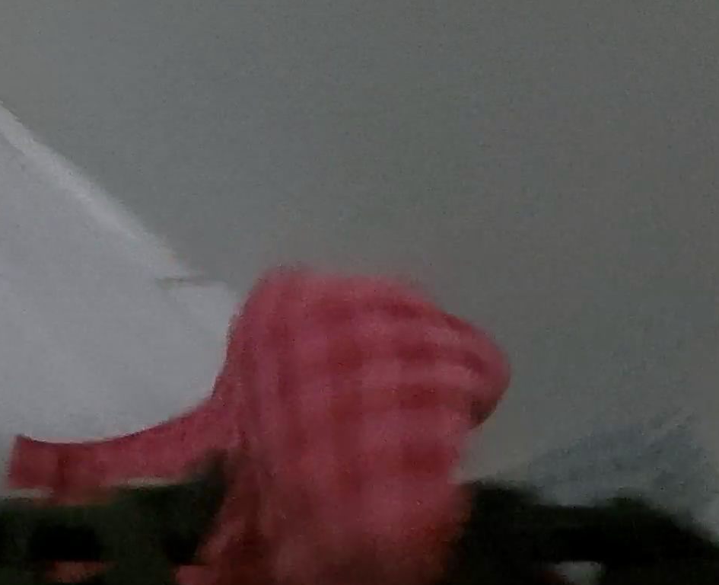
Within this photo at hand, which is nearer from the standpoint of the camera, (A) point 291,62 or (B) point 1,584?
(B) point 1,584

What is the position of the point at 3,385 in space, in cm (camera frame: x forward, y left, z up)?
(36.3, 26.8, -6.7)

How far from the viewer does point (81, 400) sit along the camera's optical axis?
382 mm

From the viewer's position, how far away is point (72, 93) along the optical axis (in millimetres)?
365

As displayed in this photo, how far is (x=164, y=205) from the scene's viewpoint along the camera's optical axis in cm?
39.9

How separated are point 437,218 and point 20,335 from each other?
1.061ft

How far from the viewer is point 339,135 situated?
277 millimetres

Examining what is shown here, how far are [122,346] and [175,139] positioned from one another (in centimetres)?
16.9

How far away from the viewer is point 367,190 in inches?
11.43

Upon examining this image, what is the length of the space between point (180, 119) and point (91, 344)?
0.190 metres

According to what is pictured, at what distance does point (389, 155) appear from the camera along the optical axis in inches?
10.56

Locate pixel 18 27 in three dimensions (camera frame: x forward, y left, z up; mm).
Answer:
(341, 255, 207)

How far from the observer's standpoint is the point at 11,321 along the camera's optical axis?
1.253 ft

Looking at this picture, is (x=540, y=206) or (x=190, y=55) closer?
(x=540, y=206)

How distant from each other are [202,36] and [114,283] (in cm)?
22.9

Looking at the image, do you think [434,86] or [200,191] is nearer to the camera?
[434,86]

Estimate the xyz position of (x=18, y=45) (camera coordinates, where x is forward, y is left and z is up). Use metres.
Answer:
(0.354, 0.262, 0.199)

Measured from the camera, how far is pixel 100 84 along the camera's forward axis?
34.4cm

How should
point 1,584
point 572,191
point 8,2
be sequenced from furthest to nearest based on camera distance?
point 8,2, point 572,191, point 1,584

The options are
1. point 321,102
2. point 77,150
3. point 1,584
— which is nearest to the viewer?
point 1,584

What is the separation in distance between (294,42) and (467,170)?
0.101 m

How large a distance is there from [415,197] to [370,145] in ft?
0.110

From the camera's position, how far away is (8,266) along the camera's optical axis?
1.297 ft
